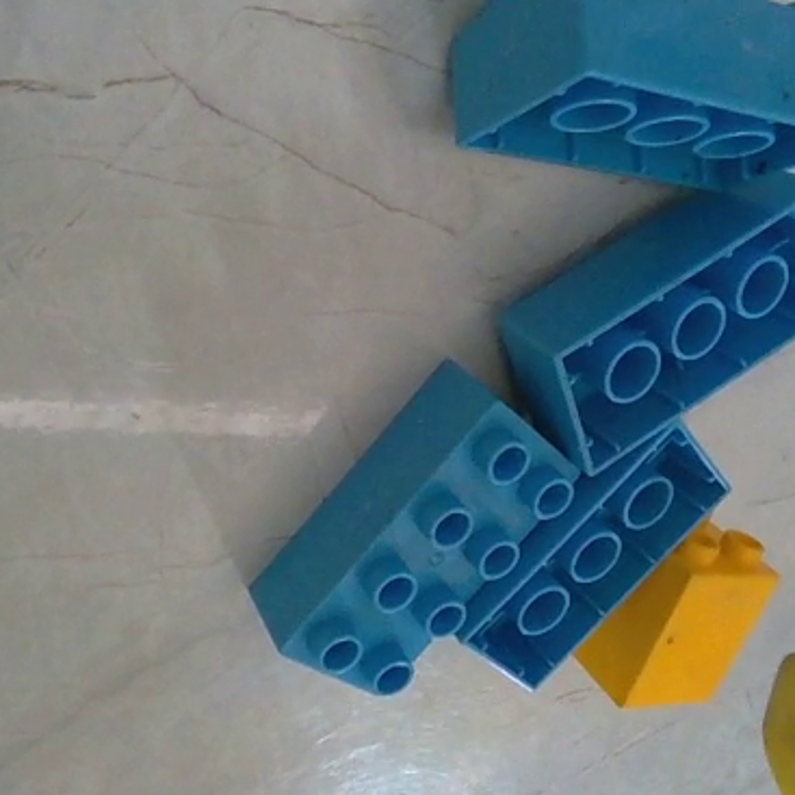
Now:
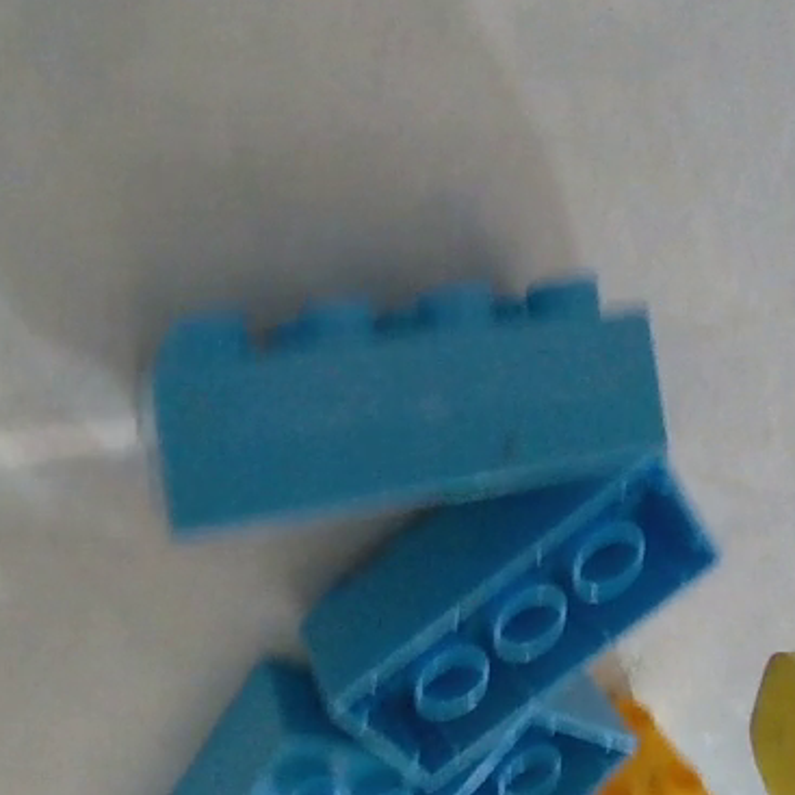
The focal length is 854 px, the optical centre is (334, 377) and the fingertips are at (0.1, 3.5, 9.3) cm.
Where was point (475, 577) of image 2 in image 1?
[681, 265]
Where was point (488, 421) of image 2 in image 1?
[775, 74]
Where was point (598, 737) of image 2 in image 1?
[712, 466]
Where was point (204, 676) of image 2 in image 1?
[401, 364]
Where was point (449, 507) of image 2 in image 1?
[665, 208]
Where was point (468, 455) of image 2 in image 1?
[761, 96]
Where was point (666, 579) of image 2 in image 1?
[793, 320]
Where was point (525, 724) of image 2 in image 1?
[668, 437]
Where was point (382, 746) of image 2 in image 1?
[573, 417]
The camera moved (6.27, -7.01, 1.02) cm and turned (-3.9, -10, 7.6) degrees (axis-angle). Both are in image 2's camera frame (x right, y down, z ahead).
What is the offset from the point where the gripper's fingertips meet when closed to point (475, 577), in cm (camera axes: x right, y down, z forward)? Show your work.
Match in image 1: (681, 265)
Lens distortion: small
Without the rotation = (681, 265) rotated by (3.9, 10, -7.6) degrees = (851, 131)
Shift in y = 131 - 577 = -446 px
Pixels from centre = 131 - 377 = -246 px
Depth = (focal length * move down - pixels from centre * move ahead) / shift = (854 * (-7.01) - (-246) * 1.02) / (-446) = (-5986.54 - (-250.92)) / (-446) = -5735.62 / (-446) = 12.9 cm
Right of the camera = (x - centre x) * depth / focal length = (475 - 334) * 12.9 / 854 = 2.1 cm
Down from the camera = (y - centre y) * depth / focal length = (577 - 377) * 12.9 / 854 = 3.0 cm
Offset = (right, down, depth) - fingertips = (2.1, 3.0, 12.9) - (0.1, 3.5, 9.3) = (2.0, -0.5, 3.6) cm
Between the fingers? no
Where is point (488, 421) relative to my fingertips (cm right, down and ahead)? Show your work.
Match in image 1: (775, 74)
Lens distortion: small
Without the rotation = (775, 74) rotated by (3.9, 10, -7.6) degrees = (946, -108)
Shift in y = -108 - 421 = -529 px
Pixels from centre = -108 - 377 = -485 px
Depth = (focal length * move down - pixels from centre * move ahead) / shift = (854 * (-7.01) - (-485) * 1.02) / (-529) = (-5986.54 - (-494.7)) / (-529) = -5491.84 / (-529) = 10.4 cm
Right of the camera = (x - centre x) * depth / focal length = (488 - 334) * 10.4 / 854 = 1.9 cm
Down from the camera = (y - centre y) * depth / focal length = (421 - 377) * 10.4 / 854 = 0.5 cm
Offset = (right, down, depth) - fingertips = (1.9, 0.5, 10.4) - (0.1, 3.5, 9.3) = (1.8, -3.0, 1.1) cm
Between the fingers? no
